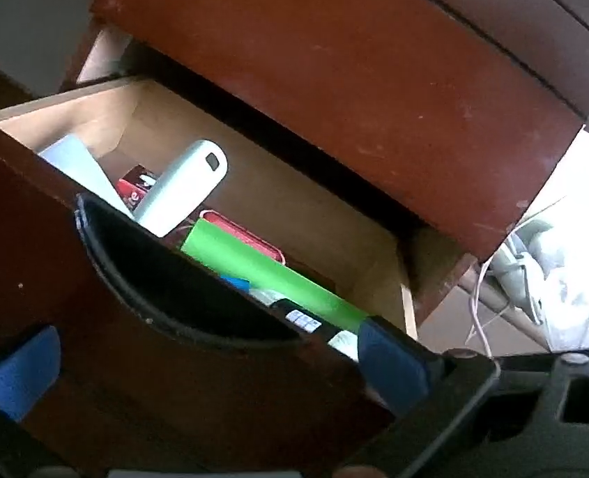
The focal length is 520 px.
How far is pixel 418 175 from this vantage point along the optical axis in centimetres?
35.9

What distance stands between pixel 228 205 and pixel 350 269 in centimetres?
13.2

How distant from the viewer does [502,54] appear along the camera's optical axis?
315mm

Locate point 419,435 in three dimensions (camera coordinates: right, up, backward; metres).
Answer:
(0.021, -0.031, -0.078)

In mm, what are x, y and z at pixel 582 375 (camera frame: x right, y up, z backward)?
(59, -27, -89)

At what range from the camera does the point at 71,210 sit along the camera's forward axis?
14.8 cm

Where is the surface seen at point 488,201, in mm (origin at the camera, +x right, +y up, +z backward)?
(140, 26, -353)

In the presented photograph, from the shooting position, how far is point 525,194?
0.345 meters

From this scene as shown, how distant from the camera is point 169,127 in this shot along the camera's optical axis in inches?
18.30

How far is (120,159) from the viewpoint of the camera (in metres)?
0.462

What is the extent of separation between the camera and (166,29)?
34.9cm

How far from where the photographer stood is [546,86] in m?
0.317

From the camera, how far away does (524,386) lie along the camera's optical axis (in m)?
0.091
